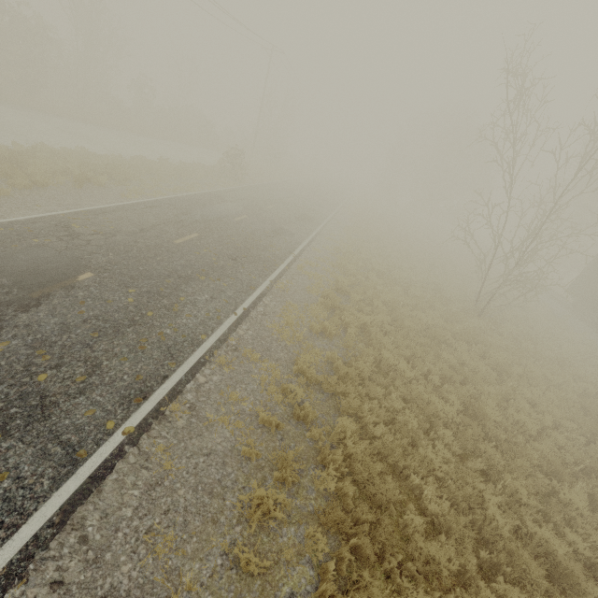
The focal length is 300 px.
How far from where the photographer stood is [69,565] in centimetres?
346

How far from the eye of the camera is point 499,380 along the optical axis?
10969 millimetres

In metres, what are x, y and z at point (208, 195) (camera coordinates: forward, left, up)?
(17.95, 5.41, 6.20)

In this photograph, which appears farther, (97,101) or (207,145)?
(207,145)

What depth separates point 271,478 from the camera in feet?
16.7

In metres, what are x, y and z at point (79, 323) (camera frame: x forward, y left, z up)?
(6.21, 4.55, -0.51)

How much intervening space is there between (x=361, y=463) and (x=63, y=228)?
34.9ft

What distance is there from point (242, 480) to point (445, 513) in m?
3.79

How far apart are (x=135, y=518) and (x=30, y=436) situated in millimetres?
1894

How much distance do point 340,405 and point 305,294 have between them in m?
5.15

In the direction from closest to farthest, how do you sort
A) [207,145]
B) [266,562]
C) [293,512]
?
[266,562] → [293,512] → [207,145]

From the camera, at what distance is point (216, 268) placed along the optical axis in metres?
10.3

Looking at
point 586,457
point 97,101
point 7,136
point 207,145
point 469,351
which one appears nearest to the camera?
point 586,457

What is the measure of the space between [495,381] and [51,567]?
11.8m

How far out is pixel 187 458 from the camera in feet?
16.1

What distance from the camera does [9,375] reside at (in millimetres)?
4832

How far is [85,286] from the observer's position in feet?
23.7

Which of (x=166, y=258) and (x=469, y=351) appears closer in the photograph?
(x=166, y=258)

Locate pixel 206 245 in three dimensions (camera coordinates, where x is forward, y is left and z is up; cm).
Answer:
(1162, 358, 209)

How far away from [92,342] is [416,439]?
7.35 meters

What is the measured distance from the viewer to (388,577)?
4.61 meters

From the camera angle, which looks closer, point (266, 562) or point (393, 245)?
point (266, 562)

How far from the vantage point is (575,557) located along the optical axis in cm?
584
